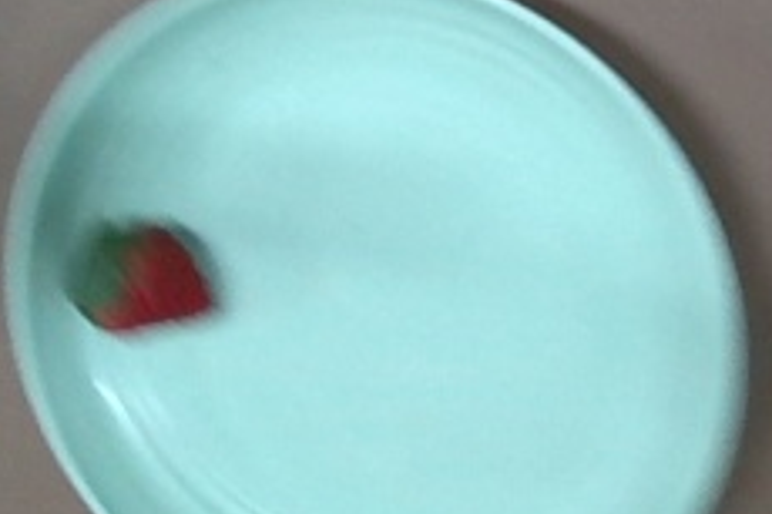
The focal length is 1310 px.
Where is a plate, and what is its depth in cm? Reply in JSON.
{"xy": [441, 441], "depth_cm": 36.5}
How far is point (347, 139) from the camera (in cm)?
34.9
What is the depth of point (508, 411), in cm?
35.9
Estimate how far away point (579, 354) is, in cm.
35.1
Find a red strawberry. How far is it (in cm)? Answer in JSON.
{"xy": [142, 280], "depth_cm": 34.8}
